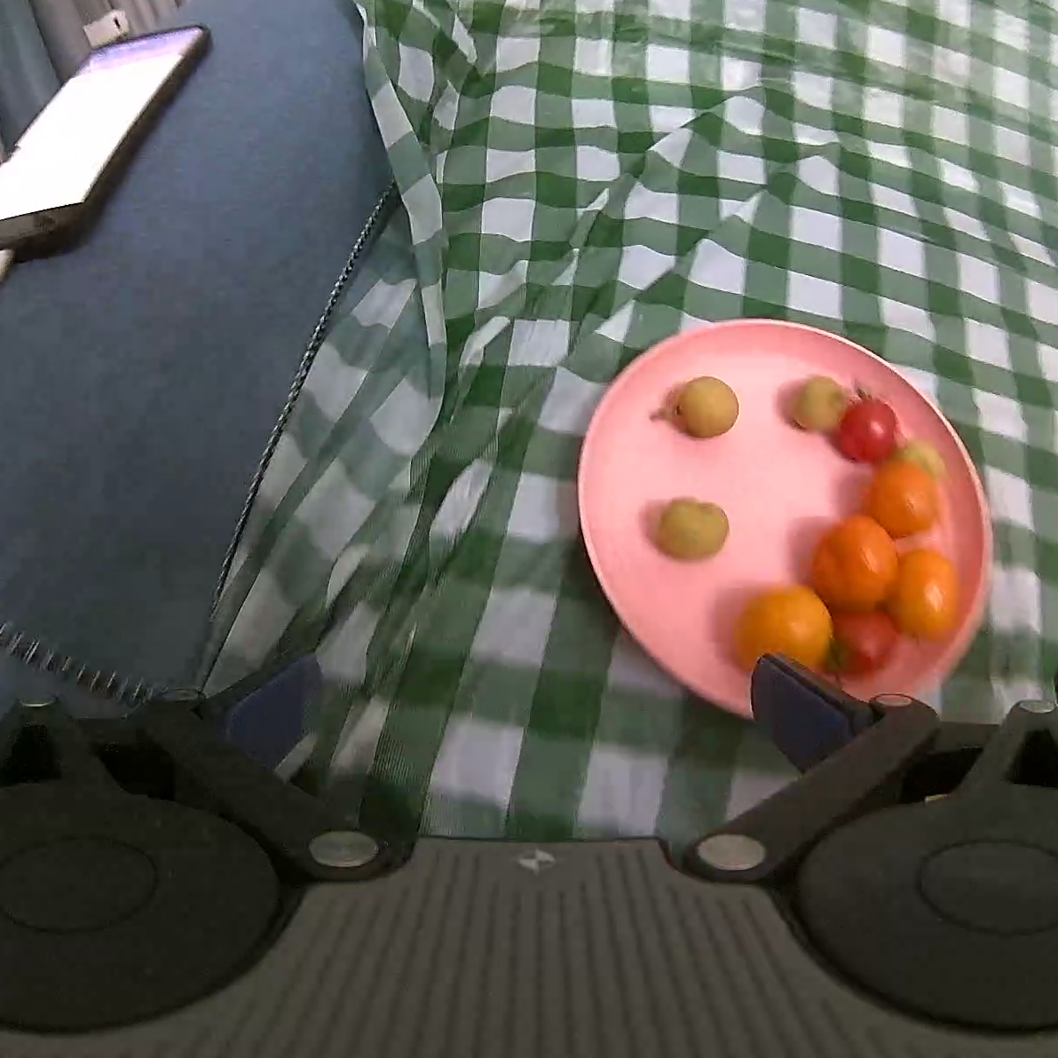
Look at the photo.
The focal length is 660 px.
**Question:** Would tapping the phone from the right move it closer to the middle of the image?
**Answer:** no

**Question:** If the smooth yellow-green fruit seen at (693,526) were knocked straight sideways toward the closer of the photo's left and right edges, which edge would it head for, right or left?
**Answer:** right

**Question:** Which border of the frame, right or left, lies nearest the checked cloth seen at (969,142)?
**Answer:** right

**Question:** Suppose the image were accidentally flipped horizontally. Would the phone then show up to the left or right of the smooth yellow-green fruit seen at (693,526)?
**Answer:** right

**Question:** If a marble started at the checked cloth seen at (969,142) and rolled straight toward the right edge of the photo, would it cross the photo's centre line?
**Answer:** no

